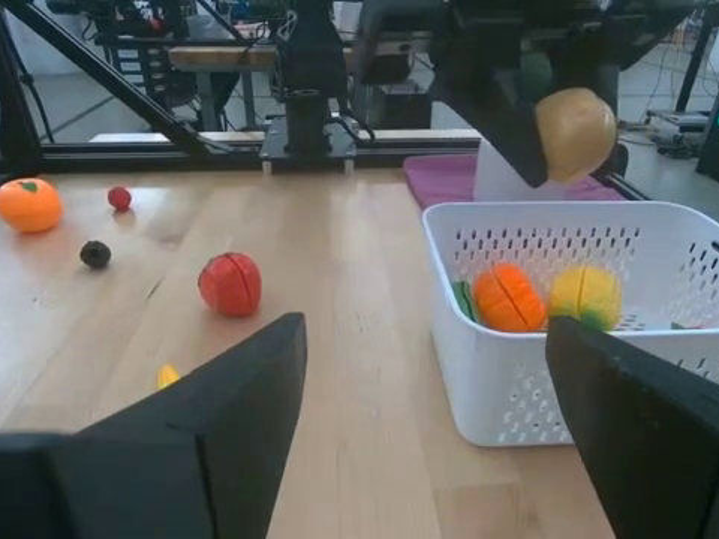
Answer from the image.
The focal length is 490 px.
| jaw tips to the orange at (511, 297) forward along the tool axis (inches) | 7.7 |
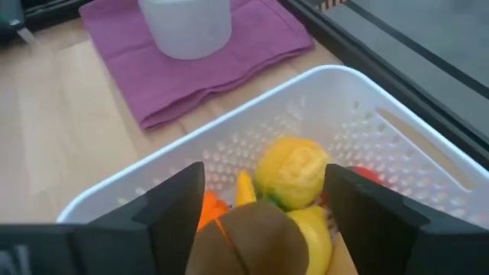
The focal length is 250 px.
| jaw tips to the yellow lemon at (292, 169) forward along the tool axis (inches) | 2.2 |
